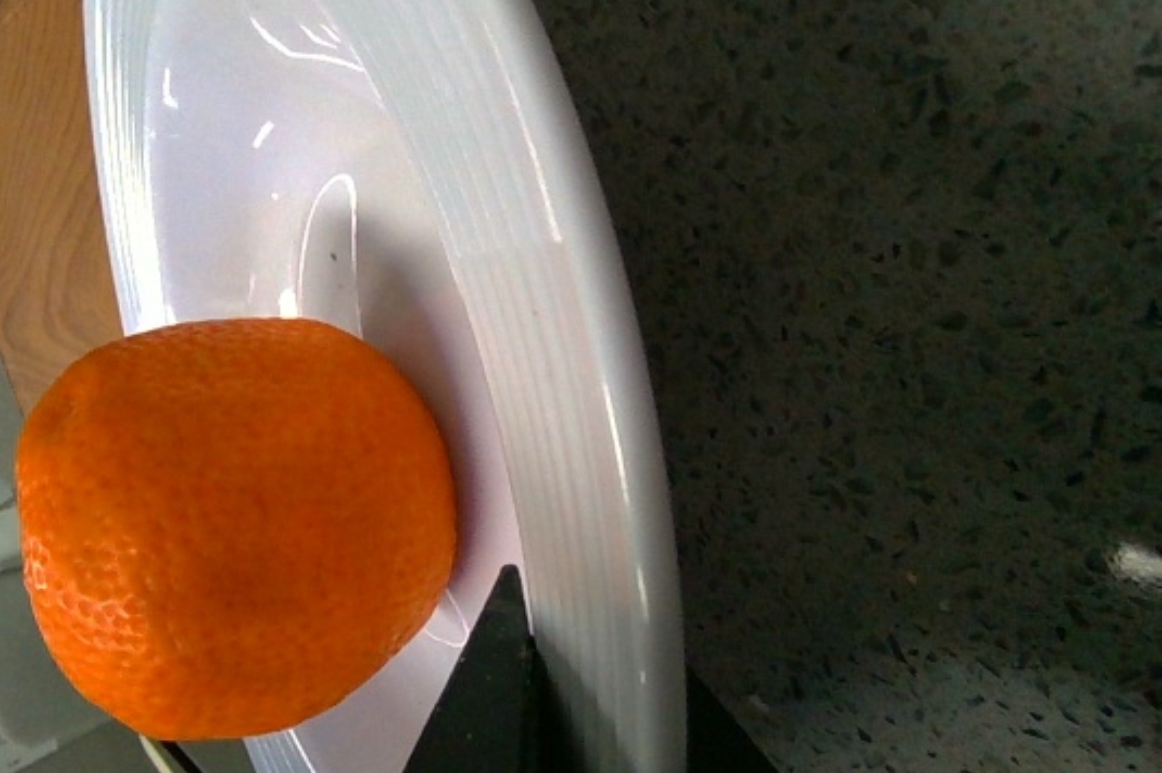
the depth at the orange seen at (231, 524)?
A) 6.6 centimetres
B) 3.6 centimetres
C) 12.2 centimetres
C

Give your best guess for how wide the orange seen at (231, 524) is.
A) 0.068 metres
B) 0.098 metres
A

